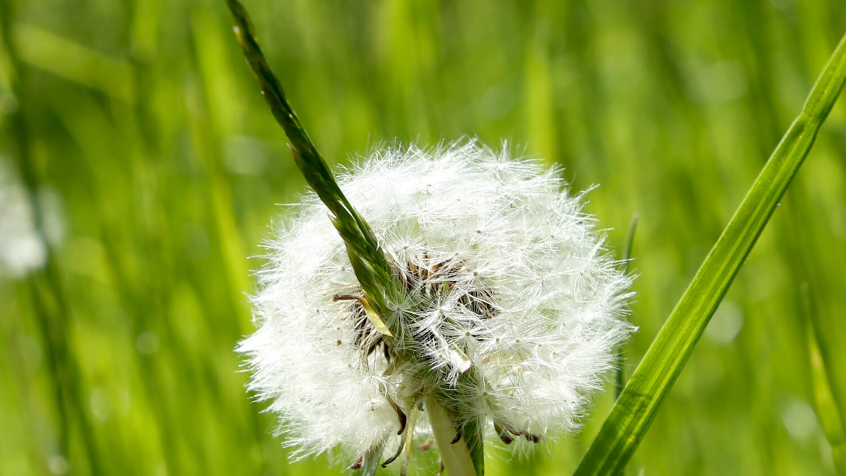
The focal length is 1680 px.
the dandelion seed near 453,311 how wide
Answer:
47 mm
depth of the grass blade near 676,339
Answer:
185 mm
